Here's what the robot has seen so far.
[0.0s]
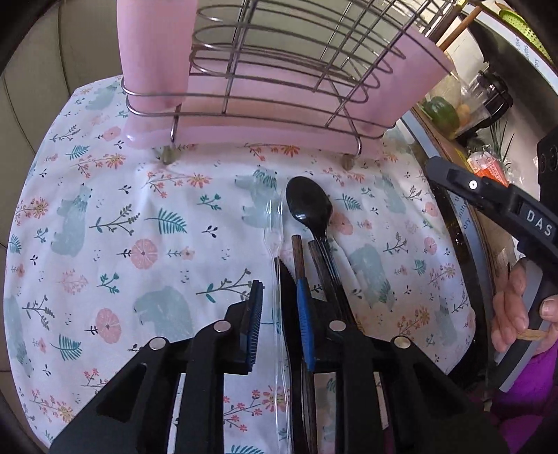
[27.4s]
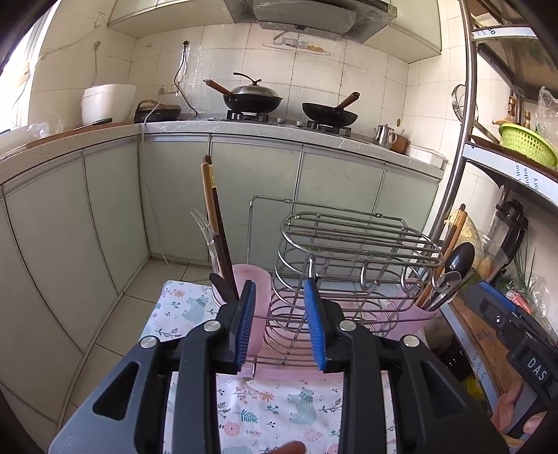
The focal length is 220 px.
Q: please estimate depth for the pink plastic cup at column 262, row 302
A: 19.1 cm.
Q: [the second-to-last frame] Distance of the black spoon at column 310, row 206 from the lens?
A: 16.8 cm.
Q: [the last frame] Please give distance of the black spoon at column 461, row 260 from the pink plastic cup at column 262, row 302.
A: 23.9 cm.
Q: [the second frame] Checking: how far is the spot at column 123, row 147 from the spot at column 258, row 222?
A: 71.8 cm.
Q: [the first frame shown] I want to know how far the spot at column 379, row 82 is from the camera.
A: 14.3 cm.
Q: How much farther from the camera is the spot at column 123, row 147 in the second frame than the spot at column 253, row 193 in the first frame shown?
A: 51.3 cm.
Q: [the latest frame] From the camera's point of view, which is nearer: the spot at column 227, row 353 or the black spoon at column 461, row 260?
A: The spot at column 227, row 353.
